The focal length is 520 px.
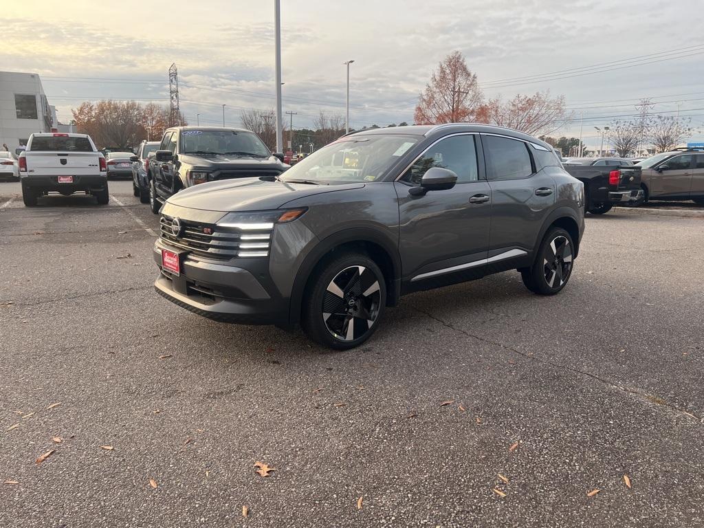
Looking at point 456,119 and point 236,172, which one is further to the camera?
point 456,119

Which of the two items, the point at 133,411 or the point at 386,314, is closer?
the point at 133,411

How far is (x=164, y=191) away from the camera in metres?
10.4

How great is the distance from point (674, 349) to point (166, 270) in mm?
4100

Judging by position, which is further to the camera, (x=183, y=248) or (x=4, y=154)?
(x=4, y=154)

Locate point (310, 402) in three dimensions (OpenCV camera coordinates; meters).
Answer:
(-0.26, 0.86, 3.20)

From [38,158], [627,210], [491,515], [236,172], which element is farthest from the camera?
[627,210]

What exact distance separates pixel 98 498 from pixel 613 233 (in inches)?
421

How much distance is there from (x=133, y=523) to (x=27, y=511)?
1.59 feet

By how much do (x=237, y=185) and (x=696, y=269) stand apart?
6.34 metres

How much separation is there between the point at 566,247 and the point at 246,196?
3.76 m

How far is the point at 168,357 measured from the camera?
385 cm

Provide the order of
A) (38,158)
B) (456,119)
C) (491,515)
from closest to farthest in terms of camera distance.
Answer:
(491,515) < (38,158) < (456,119)

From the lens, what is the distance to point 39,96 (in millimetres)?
67562

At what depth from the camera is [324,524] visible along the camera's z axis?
2.17 m

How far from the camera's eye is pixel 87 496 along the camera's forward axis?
7.59ft

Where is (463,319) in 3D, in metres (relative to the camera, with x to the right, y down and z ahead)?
(1.04, 0.52, 4.86)

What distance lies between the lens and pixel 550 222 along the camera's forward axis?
5473 millimetres

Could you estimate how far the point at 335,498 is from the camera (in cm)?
234

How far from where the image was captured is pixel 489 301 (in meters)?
5.48

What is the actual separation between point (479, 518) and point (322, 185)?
276cm

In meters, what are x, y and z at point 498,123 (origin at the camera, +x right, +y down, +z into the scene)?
(12.49, -11.96, 44.09)

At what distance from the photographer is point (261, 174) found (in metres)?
9.10
